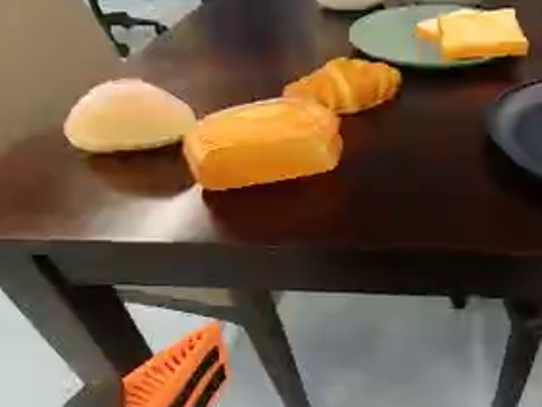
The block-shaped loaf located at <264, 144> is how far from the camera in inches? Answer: Approximately 15.8 inches.
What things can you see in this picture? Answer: Bun, loaf, croissant, bread slices, plates, table
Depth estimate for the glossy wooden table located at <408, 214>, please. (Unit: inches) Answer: Approximately 14.2 inches.
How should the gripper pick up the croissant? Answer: Grip it gently across its middle so it doesn't get squashed.
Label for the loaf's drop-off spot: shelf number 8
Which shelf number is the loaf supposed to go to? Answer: The loaf should go to shelf number 8.
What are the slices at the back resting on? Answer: A green plate
